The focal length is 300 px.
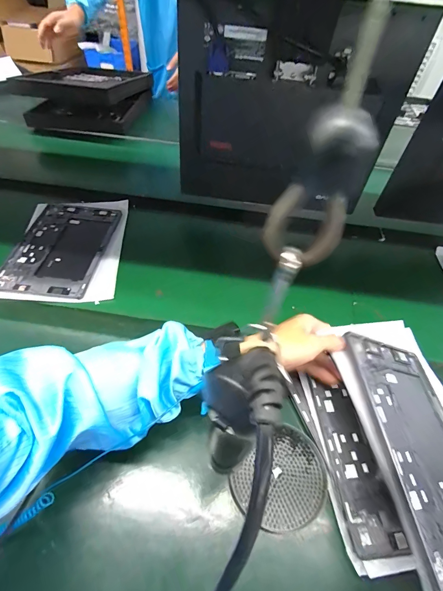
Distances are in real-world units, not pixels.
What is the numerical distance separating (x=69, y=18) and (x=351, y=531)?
4.957 ft

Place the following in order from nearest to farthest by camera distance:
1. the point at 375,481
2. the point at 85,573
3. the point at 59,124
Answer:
1. the point at 85,573
2. the point at 375,481
3. the point at 59,124

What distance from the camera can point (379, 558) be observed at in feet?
1.028

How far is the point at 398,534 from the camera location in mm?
327

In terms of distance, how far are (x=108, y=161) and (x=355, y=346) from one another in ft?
2.704

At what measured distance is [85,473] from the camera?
0.357 meters

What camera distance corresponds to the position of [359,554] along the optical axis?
12.16 inches

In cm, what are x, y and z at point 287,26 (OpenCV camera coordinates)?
(9.3, -38.3, 43.9)

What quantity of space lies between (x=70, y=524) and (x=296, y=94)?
660 millimetres

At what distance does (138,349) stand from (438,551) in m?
0.333

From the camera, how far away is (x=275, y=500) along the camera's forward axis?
1.151 ft

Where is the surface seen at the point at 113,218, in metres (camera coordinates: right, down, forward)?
(-0.243, -0.172, 0.669)

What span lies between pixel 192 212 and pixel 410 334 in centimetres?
50.8

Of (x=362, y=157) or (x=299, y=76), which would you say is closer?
(x=299, y=76)

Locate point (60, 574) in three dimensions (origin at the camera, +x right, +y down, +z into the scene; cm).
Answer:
(-16.8, 29.1, 30.3)

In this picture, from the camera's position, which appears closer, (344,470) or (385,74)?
(344,470)

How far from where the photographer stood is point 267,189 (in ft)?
2.018

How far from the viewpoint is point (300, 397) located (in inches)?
16.75

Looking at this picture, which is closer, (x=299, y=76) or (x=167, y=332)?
(x=167, y=332)

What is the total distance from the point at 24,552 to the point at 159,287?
379 mm

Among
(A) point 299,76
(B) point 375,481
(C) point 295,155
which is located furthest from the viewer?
(C) point 295,155

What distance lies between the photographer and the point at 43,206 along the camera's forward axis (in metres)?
0.671

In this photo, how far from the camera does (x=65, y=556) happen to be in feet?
1.019
